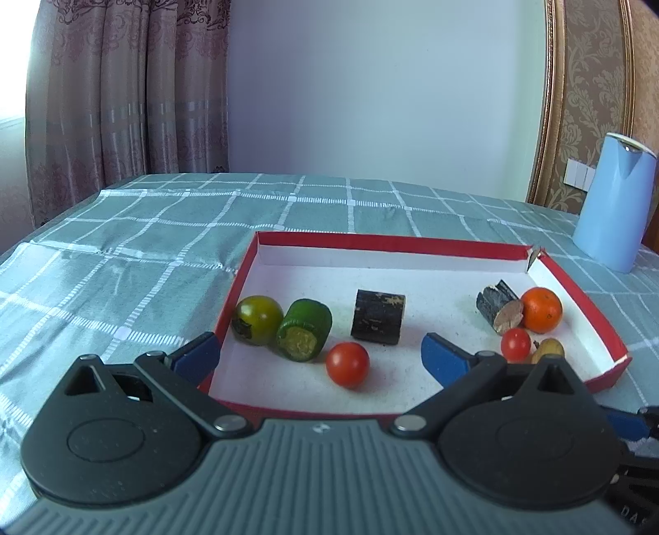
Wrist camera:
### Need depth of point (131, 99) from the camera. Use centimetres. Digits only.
68.3

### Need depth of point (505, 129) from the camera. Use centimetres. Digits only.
87.9

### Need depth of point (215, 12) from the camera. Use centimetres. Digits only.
91.1

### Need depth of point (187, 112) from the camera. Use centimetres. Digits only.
100.9

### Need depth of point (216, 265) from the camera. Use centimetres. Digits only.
29.2

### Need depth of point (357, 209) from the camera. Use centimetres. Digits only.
45.3

